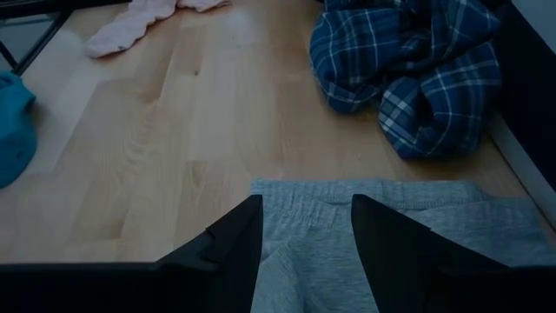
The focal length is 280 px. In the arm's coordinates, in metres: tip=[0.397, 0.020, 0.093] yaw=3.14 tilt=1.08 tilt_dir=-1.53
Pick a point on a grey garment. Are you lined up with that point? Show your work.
Grey garment: pixel (311, 279)
Where the gripper would land if lowered vertically: (309, 281)
Offset right in the picture ~ 0.001 m
Offset up in the picture ~ 0.001 m
Picture right, in the arm's axes = (cos(yaw), sin(yaw)) = (cos(3.14), sin(3.14)) = (-1.000, 0.002)
Picture up, in the arm's axes = (-sin(yaw), cos(yaw)) = (-0.002, -1.000)
Move = offset right * picture right + offset up * picture up = 0.001 * (-1.000, 0.002) + 0.001 * (-0.002, -1.000) = (-0.001, -0.001) m
Goal = tip + move = (0.397, 0.020) + (-0.001, -0.001) = (0.396, 0.019) m
Length of the move = sqrt((-0.001)**2 + (-0.001)**2) = 0.001 m
Lined up (within 0.02 m)? 0.001 < 0.02, so yes
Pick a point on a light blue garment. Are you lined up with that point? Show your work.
Light blue garment: pixel (18, 137)
Where the gripper would land if lowered vertically: (309, 281)
Offset right in the picture ~ -0.263 m
Offset up in the picture ~ 0.129 m
Picture right, in the arm's axes = (cos(yaw), sin(yaw)) = (cos(3.14), sin(3.14)) = (-1.000, 0.002)
Picture up, in the arm's axes = (-sin(yaw), cos(yaw)) = (-0.002, -1.000)
Move = offset right * picture right + offset up * picture up = -0.263 * (-1.000, 0.002) + 0.129 * (-0.002, -1.000) = (0.263, -0.130) m
Goal = tip + move = (0.397, 0.020) + (0.263, -0.130) = (0.660, -0.110) m
Length of the move = sqrt(0.263**2 + (-0.130)**2) = 0.293 m
Lined up (within 0.02 m)? 0.293 >= 0.02, so no
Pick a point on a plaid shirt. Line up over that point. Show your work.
Plaid shirt: pixel (402, 55)
Where the gripper would land if lowered vertically: (309, 281)
Offset right in the picture ~ 0.088 m
Offset up in the picture ~ 0.154 m
Picture right, in the arm's axes = (cos(yaw), sin(yaw)) = (cos(3.14), sin(3.14)) = (-1.000, 0.002)
Picture up, in the arm's axes = (-sin(yaw), cos(yaw)) = (-0.002, -1.000)
Move = offset right * picture right + offset up * picture up = 0.088 * (-1.000, 0.002) + 0.154 * (-0.002, -1.000) = (-0.088, -0.154) m
Goal = tip + move = (0.397, 0.020) + (-0.088, -0.154) = (0.309, -0.134) m
Length of the move = sqrt((-0.088)**2 + (-0.154)**2) = 0.177 m
Lined up before moving (within 0.02 m)? 0.177 >= 0.02, so no
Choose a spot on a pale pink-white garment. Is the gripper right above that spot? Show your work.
Pale pink-white garment: pixel (118, 34)
Where the gripper would land if lowered vertically: (309, 281)
Offset right in the picture ~ -0.244 m
Offset up in the picture ~ 0.330 m
Picture right, in the arm's axes = (cos(yaw), sin(yaw)) = (cos(3.14), sin(3.14)) = (-1.000, 0.002)
Picture up, in the arm's axes = (-sin(yaw), cos(yaw)) = (-0.002, -1.000)
Move = offset right * picture right + offset up * picture up = -0.244 * (-1.000, 0.002) + 0.330 * (-0.002, -1.000) = (0.243, -0.330) m
Goal = tip + move = (0.397, 0.020) + (0.243, -0.330) = (0.640, -0.310) m
Length of the move = sqrt(0.243**2 + (-0.330)**2) = 0.410 m
Lined up (within 0.02 m)? 0.410 >= 0.02, so no
